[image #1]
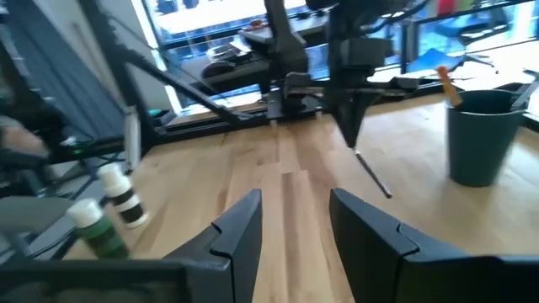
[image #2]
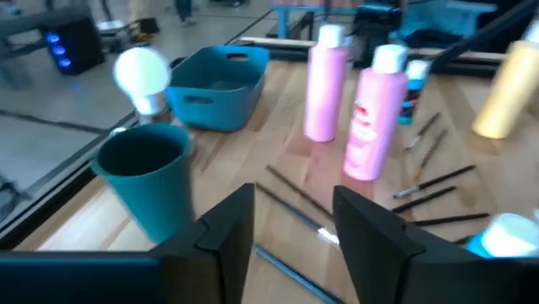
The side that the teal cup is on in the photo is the left.
